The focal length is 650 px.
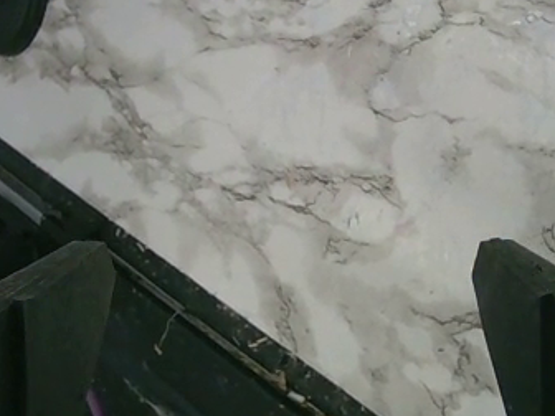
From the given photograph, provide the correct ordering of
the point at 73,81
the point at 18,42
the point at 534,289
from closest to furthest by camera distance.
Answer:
the point at 534,289 < the point at 73,81 < the point at 18,42

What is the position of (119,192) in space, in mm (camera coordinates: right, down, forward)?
(-116, -12, 488)

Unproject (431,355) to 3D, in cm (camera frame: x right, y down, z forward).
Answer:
(7.7, 7.3, 32.3)

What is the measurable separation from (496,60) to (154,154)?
0.252 meters

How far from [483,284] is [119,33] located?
41.1cm

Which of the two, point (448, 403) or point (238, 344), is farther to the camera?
point (238, 344)

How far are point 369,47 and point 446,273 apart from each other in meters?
0.127

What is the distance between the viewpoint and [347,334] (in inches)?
14.00

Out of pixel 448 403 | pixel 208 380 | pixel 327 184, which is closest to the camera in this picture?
pixel 448 403

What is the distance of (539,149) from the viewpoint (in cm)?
28.7

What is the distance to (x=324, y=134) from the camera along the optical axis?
1.197ft

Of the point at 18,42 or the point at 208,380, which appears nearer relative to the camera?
the point at 208,380

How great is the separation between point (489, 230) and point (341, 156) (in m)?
0.094

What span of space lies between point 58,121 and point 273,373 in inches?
11.26

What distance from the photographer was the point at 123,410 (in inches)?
18.83

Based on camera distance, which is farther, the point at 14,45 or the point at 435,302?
the point at 14,45

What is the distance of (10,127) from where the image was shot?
0.592 meters

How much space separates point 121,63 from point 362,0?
0.214m

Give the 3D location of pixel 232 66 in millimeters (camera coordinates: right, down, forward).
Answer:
(-29, -90, 412)

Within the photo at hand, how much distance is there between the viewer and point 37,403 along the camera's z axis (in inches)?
4.48

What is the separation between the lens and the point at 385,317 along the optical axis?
0.340 m

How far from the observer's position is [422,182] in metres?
0.326

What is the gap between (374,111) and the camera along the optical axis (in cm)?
34.4
